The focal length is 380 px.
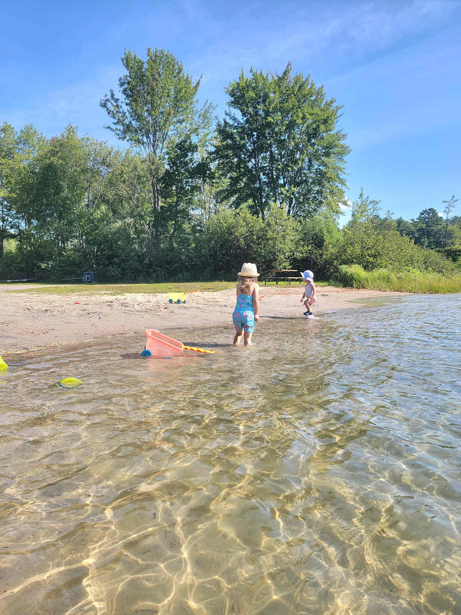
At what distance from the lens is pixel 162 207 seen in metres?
36.7

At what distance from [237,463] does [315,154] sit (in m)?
36.1

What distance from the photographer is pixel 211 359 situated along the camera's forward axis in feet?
24.7

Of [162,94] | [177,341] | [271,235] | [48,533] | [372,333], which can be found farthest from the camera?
[162,94]

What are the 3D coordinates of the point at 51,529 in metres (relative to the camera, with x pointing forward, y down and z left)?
(2.61, 1.51, 1.22)

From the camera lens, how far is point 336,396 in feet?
16.8

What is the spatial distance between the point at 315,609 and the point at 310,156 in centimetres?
3730

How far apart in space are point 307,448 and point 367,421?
38.7 inches

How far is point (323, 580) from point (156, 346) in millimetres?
5861

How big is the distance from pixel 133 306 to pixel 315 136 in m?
28.4

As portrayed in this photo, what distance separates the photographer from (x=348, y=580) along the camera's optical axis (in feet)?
7.23

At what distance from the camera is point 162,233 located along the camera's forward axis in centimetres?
3694

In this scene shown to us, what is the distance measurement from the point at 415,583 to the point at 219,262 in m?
31.0

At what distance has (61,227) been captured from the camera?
1512 inches

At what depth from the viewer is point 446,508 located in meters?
2.81

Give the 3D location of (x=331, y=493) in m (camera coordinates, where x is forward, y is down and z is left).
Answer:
(3.00, 1.45, -0.79)

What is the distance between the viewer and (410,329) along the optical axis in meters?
10.2

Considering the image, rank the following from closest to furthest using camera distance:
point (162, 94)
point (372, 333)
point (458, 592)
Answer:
point (458, 592) < point (372, 333) < point (162, 94)

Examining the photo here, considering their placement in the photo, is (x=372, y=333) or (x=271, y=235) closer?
(x=372, y=333)

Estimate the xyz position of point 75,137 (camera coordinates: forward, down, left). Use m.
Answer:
(40.16, -17.76, 16.20)

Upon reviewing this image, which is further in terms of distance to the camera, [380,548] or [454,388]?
[454,388]

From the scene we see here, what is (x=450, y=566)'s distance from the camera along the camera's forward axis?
7.56 feet
